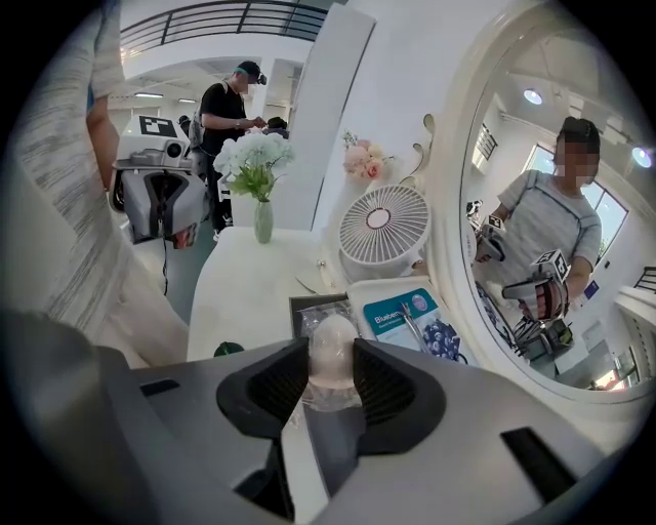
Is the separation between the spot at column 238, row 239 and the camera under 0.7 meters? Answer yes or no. Yes
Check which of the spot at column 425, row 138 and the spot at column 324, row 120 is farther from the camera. The spot at column 324, row 120
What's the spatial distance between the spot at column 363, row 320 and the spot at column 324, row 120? 1.013 meters
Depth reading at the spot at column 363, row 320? 0.159 meters
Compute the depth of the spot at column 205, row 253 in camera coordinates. 1.295 meters
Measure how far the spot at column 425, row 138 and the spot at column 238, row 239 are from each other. 0.527 meters
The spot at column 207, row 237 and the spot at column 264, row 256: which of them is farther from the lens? The spot at column 207, row 237
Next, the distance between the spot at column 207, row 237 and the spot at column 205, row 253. 0.289 meters
